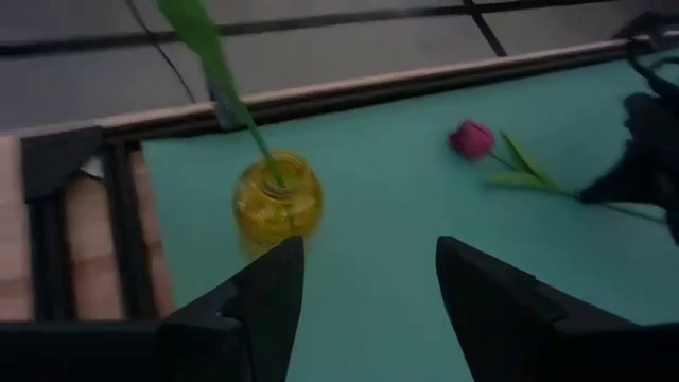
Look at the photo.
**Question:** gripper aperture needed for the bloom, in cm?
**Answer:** 4.4 cm.

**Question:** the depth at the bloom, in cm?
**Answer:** 38.2 cm.

